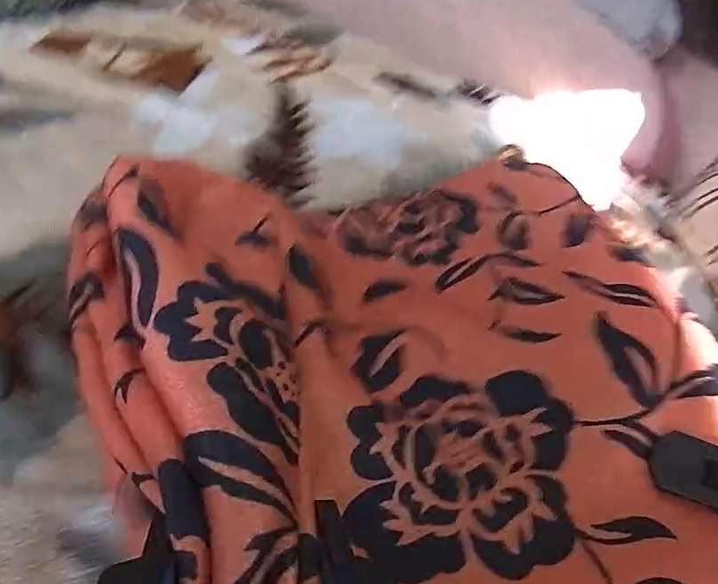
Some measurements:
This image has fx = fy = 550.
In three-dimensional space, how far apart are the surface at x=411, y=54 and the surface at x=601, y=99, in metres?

Roughly 0.285 metres in a straight line.

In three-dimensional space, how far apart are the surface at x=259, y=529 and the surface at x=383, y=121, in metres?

Roughly 0.405 metres in a straight line.

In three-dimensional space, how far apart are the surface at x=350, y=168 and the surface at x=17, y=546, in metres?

Roughly 0.313 metres in a straight line.

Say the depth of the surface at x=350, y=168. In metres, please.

Roughly 0.377 metres from the viewpoint.

